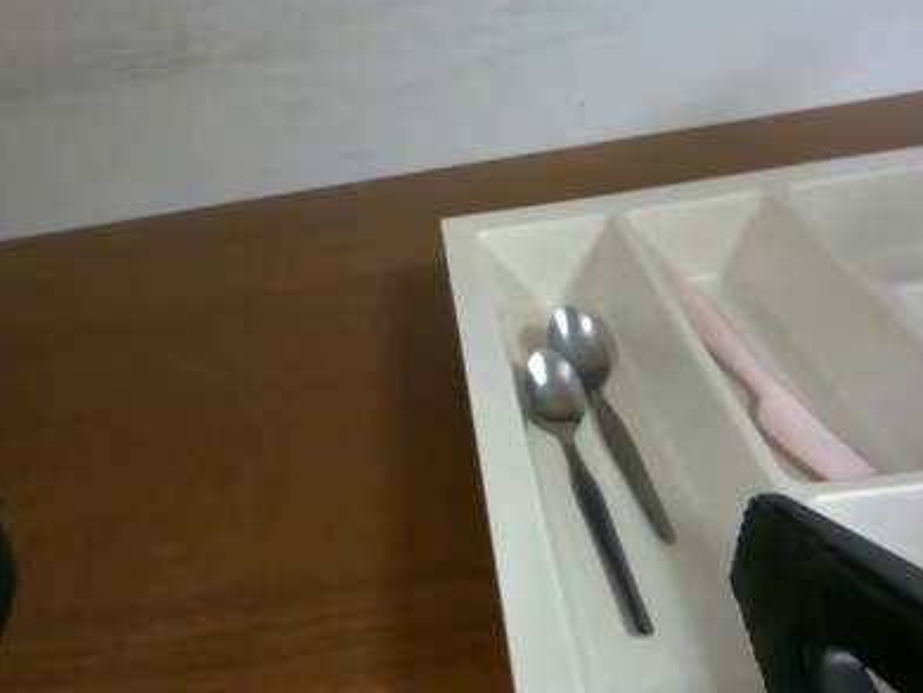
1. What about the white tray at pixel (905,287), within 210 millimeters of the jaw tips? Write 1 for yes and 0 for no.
0
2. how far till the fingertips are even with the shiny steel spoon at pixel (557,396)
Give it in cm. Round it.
21 centimeters.
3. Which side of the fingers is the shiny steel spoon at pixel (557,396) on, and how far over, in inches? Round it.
Looks like 3 inches to the right.
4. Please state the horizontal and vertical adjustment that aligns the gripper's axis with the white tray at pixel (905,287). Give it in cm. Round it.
The gripper should go 22 centimeters to the right and 8 centimeters down.
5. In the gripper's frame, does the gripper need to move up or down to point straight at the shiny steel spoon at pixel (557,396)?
Move the gripper down.
